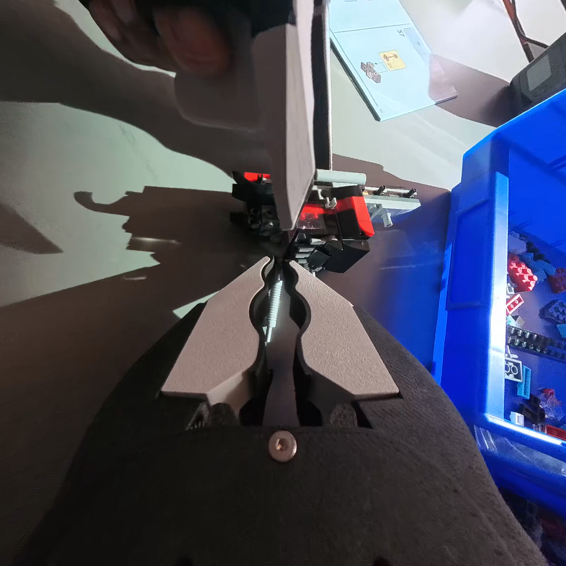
distance camera the spot at pixel (160, 448)
(A) 2.0 inches (B) 9.3 inches (C) 0.9 inches (D) 4.3 inches
Answer: A
From where this photo was taken, how far away is the spot at pixel (67, 421)?
(A) 7.3 inches (B) 2.7 inches (C) 4.4 inches
Answer: C
Along the viewing direction, how far away is the open instruction booklet seen at (382, 67)?
(A) 5.4 inches (B) 9.2 inches
Answer: B
Is the spot at pixel (94, 228) located more distant from the camera compared to the spot at pixel (317, 355)?
(A) No (B) Yes
Answer: B
please estimate depth for the spot at pixel (550, 398)
(A) 5.1 inches (B) 2.5 inches (C) 3.6 inches (D) 7.4 inches
Answer: D
